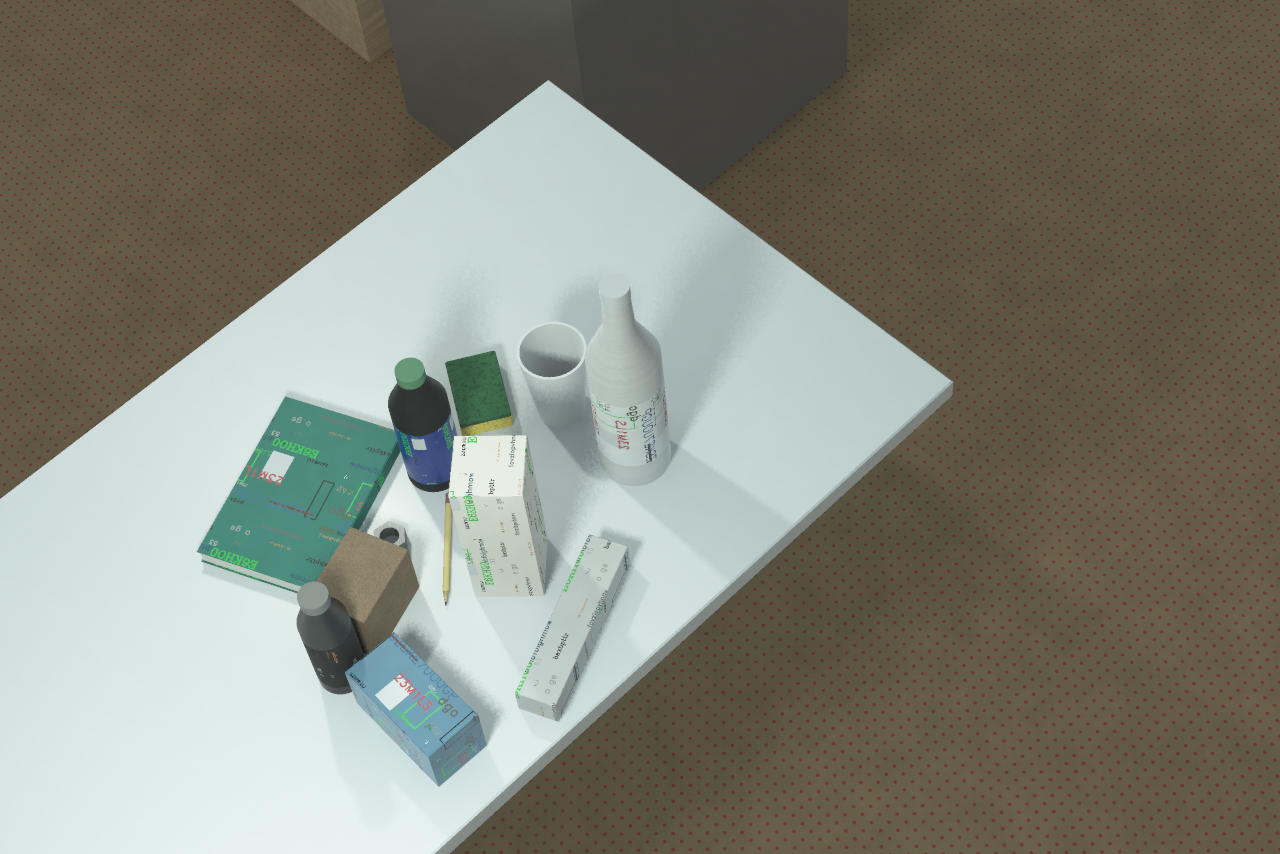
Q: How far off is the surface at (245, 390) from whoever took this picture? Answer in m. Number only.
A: 2.39
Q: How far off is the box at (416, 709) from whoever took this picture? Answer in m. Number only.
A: 2.08
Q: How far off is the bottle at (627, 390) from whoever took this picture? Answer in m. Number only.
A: 2.14
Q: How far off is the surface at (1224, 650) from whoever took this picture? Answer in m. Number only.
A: 3.04
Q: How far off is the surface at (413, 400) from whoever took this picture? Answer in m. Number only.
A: 2.18
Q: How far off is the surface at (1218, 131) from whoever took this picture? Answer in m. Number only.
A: 3.55
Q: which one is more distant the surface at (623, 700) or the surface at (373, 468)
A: surface at (623, 700)
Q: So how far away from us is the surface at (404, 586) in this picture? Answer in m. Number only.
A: 2.20
